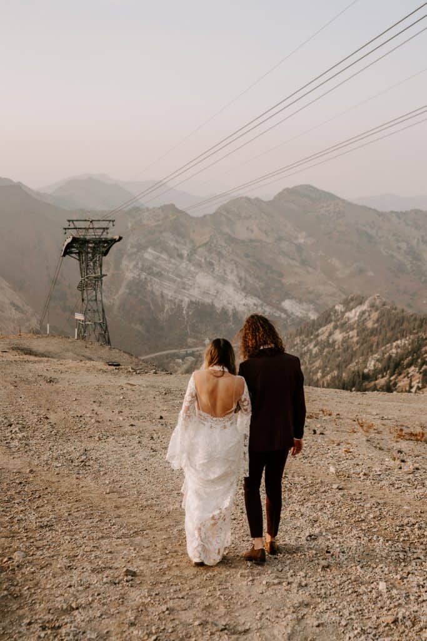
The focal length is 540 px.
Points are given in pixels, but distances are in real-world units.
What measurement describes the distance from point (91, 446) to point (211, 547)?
16.4 feet

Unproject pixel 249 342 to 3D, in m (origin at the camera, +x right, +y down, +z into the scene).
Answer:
(0.34, 0.20, 5.05)

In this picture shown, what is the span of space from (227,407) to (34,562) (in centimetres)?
230

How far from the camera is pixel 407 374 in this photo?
133ft

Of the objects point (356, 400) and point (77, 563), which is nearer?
point (77, 563)

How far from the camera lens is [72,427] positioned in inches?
423

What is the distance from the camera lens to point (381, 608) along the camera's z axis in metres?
4.38

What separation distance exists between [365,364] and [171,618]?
192 feet

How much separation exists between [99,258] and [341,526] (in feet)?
114

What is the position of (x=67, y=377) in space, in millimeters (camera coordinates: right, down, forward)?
(-4501, 1741, 16484)

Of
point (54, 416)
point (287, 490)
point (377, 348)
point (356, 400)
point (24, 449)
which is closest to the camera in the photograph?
point (287, 490)

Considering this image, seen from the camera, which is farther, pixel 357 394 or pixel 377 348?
pixel 377 348

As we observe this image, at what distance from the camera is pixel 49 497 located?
6867 millimetres

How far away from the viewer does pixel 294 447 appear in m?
5.20

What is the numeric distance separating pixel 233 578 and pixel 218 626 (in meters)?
0.76

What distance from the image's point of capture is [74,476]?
25.9 feet

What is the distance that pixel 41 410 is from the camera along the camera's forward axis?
1184cm

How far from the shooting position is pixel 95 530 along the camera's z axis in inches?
230

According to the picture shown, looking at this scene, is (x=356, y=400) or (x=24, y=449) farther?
(x=356, y=400)

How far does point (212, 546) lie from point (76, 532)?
164 cm

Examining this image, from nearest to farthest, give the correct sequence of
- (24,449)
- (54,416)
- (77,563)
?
(77,563) < (24,449) < (54,416)

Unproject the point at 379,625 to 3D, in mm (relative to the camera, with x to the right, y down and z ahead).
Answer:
(1285, 2351, 4141)

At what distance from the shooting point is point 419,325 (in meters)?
56.5
